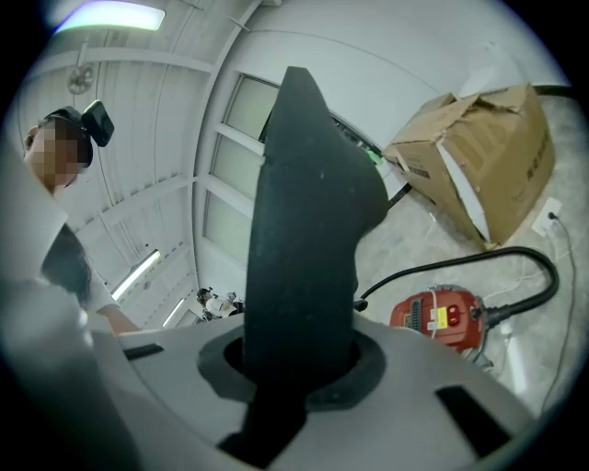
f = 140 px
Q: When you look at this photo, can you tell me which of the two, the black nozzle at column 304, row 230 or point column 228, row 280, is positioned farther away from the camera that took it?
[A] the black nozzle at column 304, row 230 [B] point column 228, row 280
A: B
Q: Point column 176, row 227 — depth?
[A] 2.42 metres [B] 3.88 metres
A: A
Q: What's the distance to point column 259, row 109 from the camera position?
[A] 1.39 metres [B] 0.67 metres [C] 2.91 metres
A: A
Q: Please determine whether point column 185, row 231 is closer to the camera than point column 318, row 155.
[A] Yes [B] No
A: B
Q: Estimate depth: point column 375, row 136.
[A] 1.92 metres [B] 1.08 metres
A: B
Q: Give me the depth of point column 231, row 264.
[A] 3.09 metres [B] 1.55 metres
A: A
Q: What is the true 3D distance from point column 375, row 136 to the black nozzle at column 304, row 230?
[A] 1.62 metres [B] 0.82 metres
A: A
